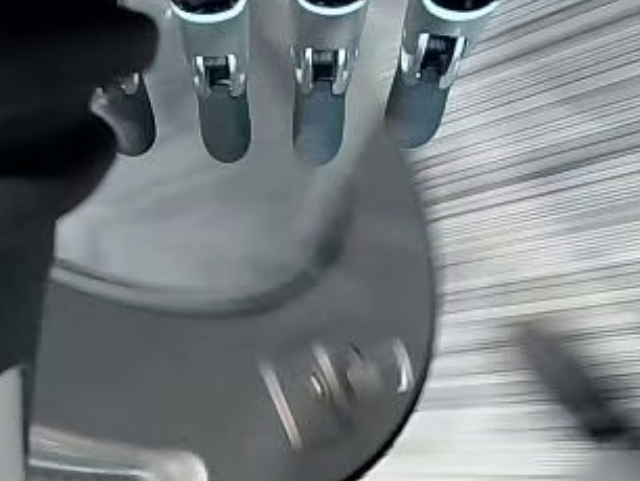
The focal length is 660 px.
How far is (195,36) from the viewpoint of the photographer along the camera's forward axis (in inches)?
5.21

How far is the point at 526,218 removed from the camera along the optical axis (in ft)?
1.920

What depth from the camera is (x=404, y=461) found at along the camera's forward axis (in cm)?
66.0

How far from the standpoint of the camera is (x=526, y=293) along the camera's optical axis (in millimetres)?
589

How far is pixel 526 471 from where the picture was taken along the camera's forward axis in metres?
0.594

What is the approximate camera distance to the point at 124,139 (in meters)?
0.174

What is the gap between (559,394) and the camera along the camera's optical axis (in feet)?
1.899

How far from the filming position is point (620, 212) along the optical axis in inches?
21.78

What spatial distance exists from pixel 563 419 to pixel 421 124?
0.484m

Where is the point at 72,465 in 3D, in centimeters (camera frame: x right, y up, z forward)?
(-7.2, -6.5, 18.0)

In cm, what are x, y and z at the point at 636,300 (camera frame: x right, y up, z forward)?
(25.1, -5.0, 55.1)

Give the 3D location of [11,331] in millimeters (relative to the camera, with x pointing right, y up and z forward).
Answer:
(-33, -10, 67)

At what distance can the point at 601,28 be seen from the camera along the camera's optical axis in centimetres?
55.0

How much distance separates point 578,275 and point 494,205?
0.294 feet
